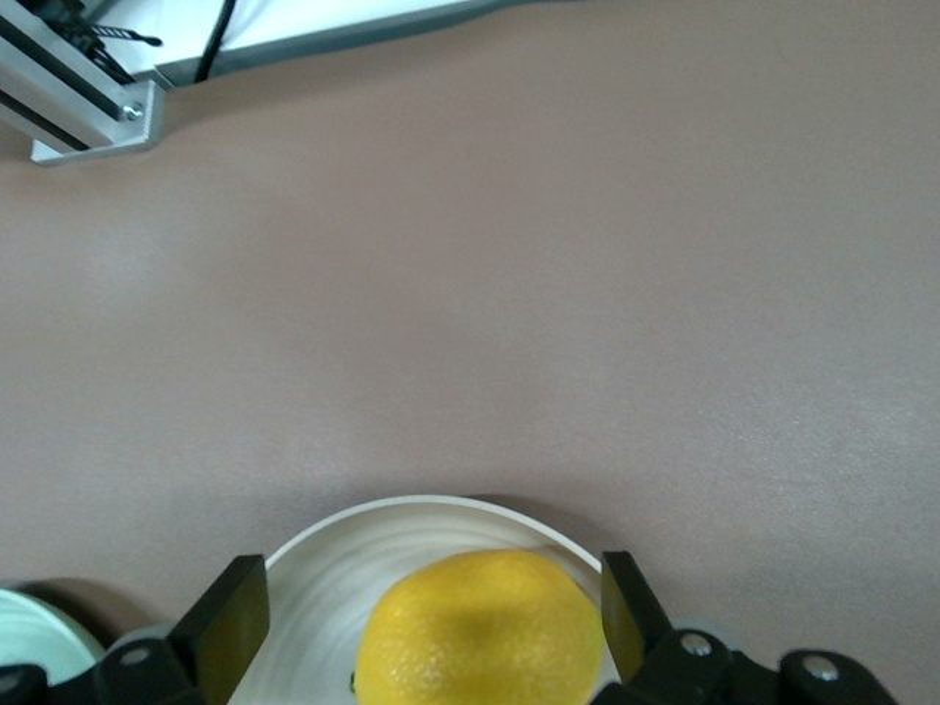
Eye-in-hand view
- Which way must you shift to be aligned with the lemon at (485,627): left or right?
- right
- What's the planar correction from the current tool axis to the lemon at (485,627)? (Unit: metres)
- right by 0.014 m, down by 0.025 m
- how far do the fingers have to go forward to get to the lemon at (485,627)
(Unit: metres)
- 0.007 m
